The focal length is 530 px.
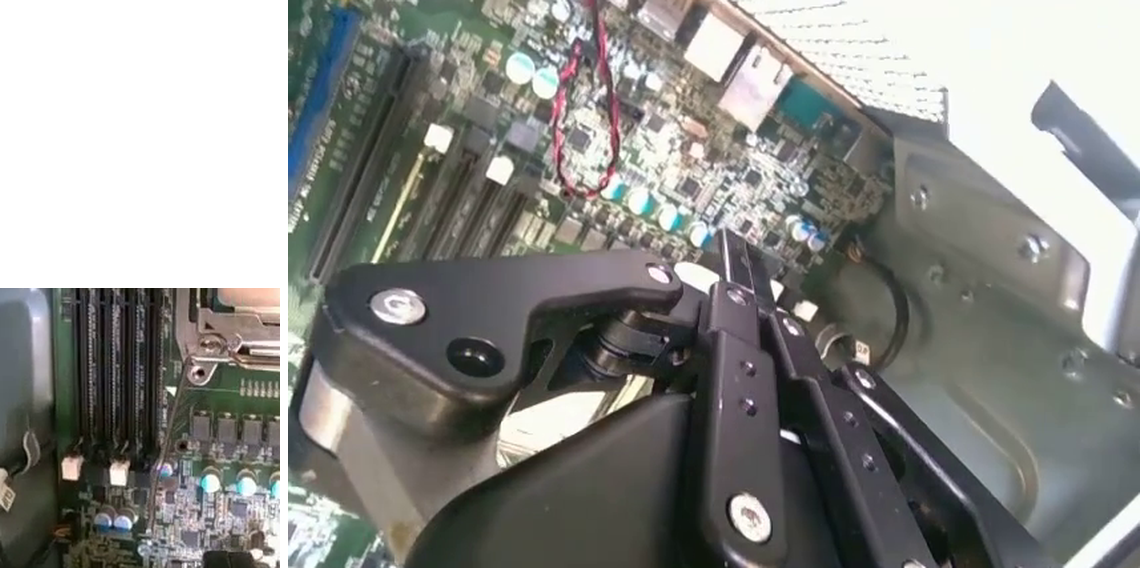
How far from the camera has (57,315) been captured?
0.22 m

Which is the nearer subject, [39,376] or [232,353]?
[232,353]

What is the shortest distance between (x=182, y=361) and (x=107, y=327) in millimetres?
33

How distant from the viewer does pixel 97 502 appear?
23.9 centimetres

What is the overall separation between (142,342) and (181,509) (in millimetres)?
74

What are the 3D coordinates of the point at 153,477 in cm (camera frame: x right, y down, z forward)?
(0.6, 2.0, 22.0)

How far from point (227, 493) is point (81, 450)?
0.06 metres

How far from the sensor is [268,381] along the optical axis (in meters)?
0.21

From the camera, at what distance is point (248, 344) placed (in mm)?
198

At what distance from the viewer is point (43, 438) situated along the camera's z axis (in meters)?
0.23

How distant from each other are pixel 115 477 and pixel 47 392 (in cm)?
5.0

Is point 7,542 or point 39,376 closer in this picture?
point 7,542

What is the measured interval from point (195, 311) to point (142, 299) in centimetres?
2.3

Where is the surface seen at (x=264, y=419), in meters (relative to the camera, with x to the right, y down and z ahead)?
(0.051, -0.003, 0.210)

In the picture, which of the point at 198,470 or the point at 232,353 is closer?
the point at 232,353

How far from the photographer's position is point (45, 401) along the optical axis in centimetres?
23.1

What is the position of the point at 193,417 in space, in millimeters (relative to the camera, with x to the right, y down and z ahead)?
(22, -4, 212)

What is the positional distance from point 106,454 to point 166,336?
0.177ft

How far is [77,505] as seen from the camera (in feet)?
0.80

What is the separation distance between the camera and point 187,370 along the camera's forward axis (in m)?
0.21

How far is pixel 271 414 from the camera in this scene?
0.21 meters
